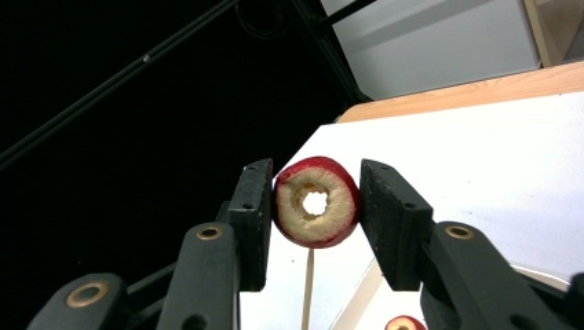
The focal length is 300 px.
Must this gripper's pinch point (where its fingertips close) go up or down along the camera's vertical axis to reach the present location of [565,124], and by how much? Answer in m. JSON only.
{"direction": "up", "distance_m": 0.045}

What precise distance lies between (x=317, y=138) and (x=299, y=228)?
0.540 metres

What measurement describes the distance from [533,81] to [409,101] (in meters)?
0.185

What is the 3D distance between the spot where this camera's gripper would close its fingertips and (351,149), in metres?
0.394

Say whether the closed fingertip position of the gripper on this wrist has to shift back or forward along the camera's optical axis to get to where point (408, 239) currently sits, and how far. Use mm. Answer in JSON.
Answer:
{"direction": "back", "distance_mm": 43}

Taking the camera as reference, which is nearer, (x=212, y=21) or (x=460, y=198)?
(x=460, y=198)

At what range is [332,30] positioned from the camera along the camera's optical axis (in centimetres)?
143.4

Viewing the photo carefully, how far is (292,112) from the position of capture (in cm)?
147.5

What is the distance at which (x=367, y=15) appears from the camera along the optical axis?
153.9 cm

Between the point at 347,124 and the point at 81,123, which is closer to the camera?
the point at 347,124

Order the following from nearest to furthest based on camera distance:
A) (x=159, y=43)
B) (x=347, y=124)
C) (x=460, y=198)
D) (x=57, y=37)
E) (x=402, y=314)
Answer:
1. (x=402, y=314)
2. (x=460, y=198)
3. (x=347, y=124)
4. (x=57, y=37)
5. (x=159, y=43)

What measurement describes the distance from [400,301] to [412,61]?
155.1 cm

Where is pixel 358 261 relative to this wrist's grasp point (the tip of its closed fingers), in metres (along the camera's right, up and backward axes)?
(0.060, -0.094, -0.195)

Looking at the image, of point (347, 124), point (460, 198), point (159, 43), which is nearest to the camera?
point (460, 198)

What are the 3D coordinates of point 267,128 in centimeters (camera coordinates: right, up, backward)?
(-11.1, 17.1, -141.7)

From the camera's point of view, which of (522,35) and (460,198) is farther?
(522,35)

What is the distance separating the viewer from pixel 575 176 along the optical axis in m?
0.240

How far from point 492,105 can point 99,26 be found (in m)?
1.236

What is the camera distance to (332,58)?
145.8 cm

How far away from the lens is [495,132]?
328 millimetres

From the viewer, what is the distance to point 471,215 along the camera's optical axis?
269 millimetres

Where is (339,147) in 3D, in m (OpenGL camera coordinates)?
(0.084, 0.030, -0.527)

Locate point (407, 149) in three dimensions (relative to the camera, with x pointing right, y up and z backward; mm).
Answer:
(156, 21, -403)

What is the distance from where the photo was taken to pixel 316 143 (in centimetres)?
60.1

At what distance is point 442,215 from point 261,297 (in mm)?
223

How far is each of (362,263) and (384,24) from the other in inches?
59.54

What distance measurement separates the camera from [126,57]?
3.630 feet
